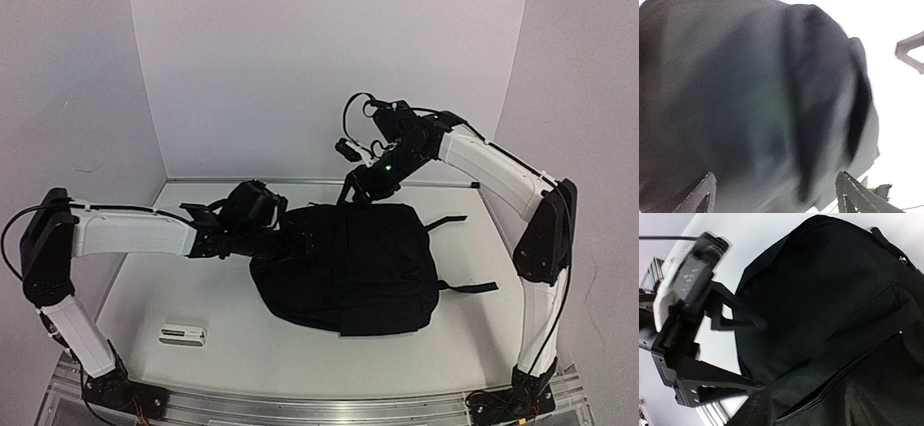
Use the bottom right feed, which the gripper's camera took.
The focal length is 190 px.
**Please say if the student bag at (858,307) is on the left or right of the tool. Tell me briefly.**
Easy: right.

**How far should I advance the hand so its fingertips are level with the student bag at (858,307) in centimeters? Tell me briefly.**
That'd be 9.7 cm.

